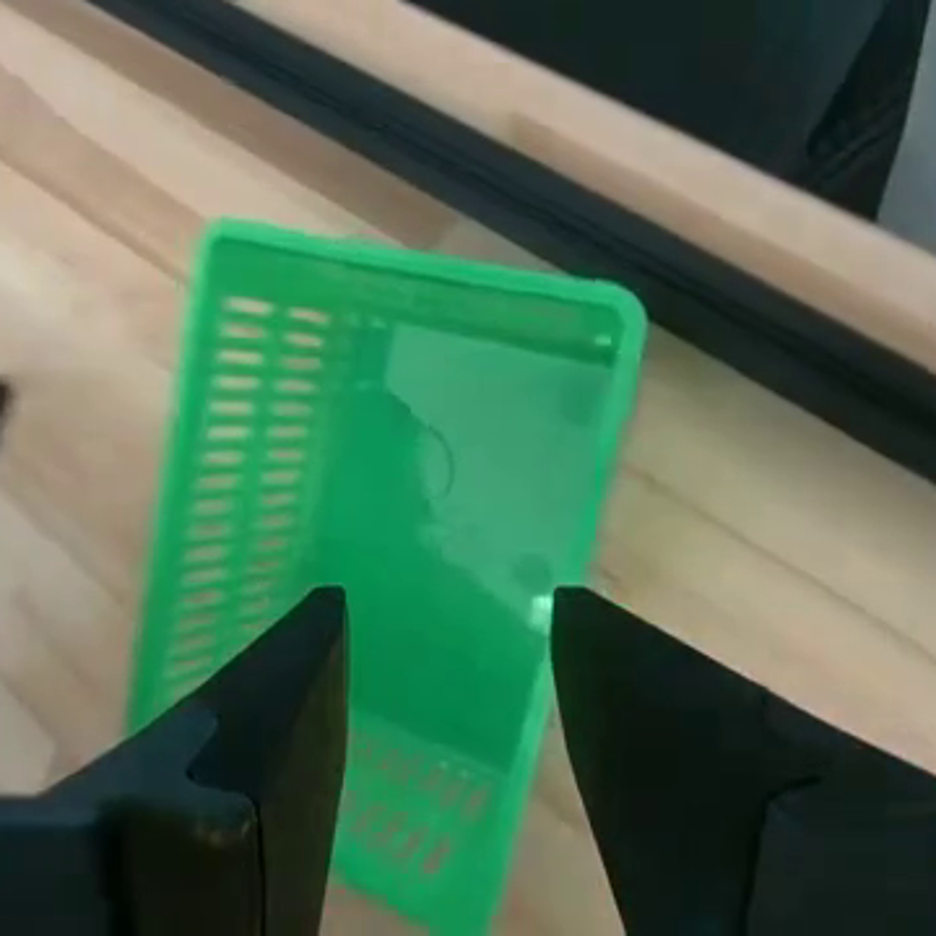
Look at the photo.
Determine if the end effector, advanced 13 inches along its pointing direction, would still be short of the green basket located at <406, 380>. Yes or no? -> no
